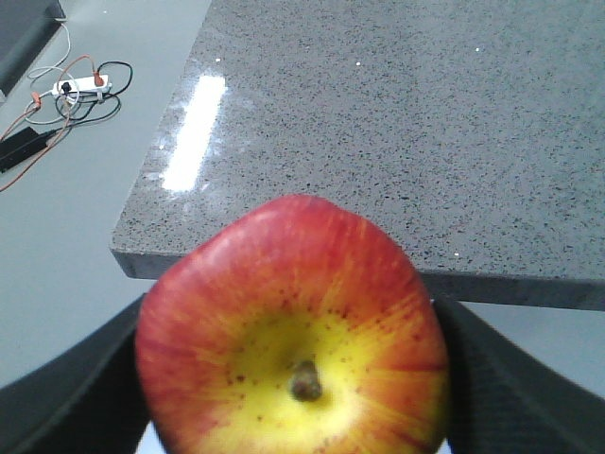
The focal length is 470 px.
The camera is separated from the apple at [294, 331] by 0.093 meters.
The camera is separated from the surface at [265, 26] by 0.538 meters.
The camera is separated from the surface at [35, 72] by 2.002 meters.
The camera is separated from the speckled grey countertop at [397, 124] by 0.422 meters.
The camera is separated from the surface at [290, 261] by 0.093 meters.
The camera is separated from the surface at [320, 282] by 0.092 meters.
